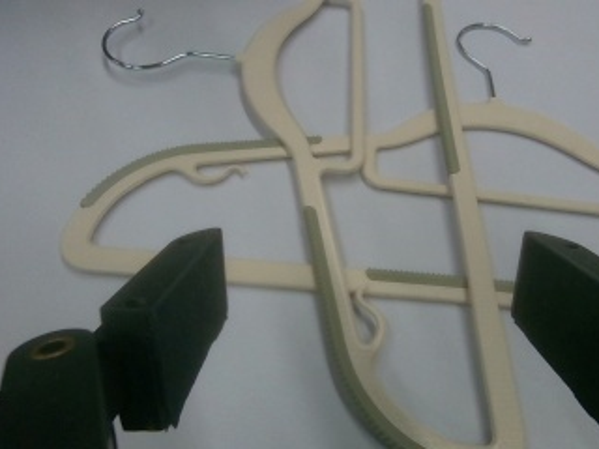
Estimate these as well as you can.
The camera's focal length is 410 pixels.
Distance between pixel (x=573, y=378) and pixel (x=392, y=27) please
In m, please. Roughly is fine. Tell me briefly.
0.26 m
Distance between pixel (x=549, y=105) and pixel (x=403, y=75) please
In m, please. Roughly is fine. Tell me briefly.
0.09 m
Distance between pixel (x=90, y=45) and pixel (x=506, y=130) please
In m, please. Roughly is fine. Tell me briefly.
0.25 m
How far into the scene is pixel (x=392, y=27), counting from the camera in m? Roughly is fine. Tell me briefly.
Roughly 0.27 m from the viewpoint.
When you look at this photo, can you tell me which of the two, pixel (x=90, y=45) or pixel (x=573, y=378), is positioned farther away from the camera that took it? Tell me briefly.
Pixel (x=90, y=45) is farther.
Is pixel (x=146, y=32) nearer than 0.5 m to the camera or not?
Yep.
Where along the depth axis is pixel (x=403, y=75), counting from the camera in m? Roughly is fine. Tell me briefly.
I'd say 0.25 m.
Where along the depth axis is pixel (x=549, y=105), counting from the camera in m? Roughly is fine. Tell me briefly.
0.24 m from the camera.
